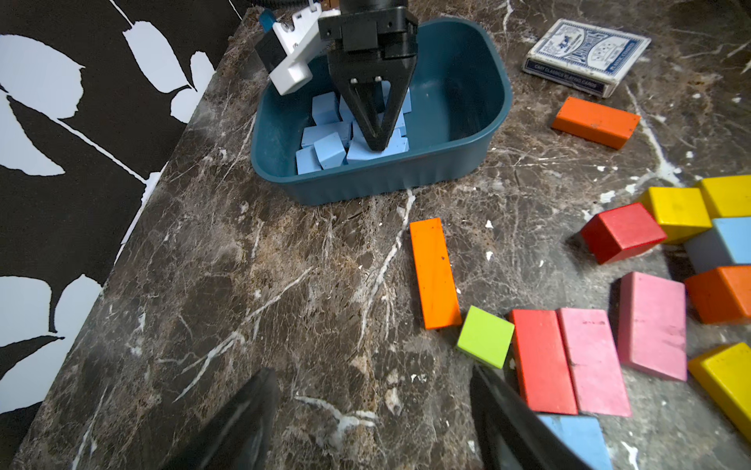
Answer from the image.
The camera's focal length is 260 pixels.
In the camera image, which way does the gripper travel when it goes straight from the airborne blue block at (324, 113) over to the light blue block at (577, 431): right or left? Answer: Right.
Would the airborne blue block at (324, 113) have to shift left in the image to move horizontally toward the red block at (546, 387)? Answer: No.
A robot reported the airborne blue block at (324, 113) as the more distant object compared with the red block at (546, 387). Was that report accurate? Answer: Yes.
